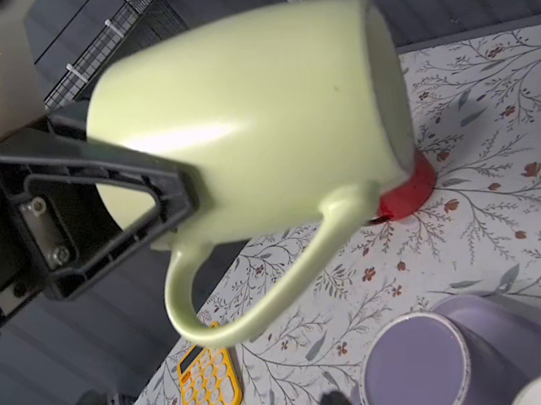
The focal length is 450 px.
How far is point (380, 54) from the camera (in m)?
0.136
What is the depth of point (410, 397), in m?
0.258
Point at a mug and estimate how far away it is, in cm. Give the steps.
Location: (254, 116)
Edges: (211, 23), (322, 269)
Size in pixels = √((322 - 211)² + (269 - 23)²) = 270 px
Actual size ≈ 8.5 cm
Distance = focal length · actual size / size in pixels = 450 · 8.5 / 270 = 14.2 cm
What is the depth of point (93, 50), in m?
0.707
